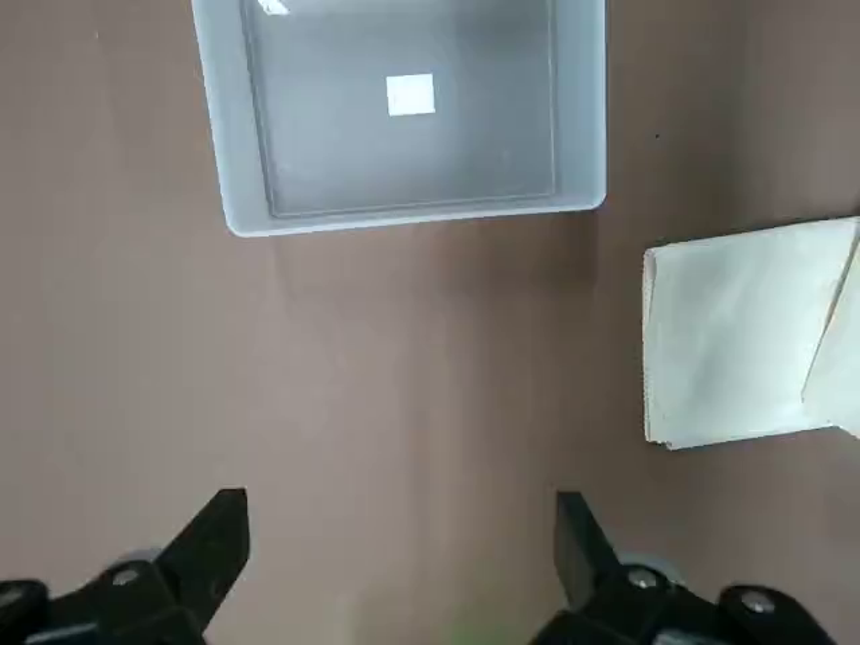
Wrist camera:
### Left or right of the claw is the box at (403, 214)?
Left

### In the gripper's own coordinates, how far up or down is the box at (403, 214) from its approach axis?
11.5 cm up

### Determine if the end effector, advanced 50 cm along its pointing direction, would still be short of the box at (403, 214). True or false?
False

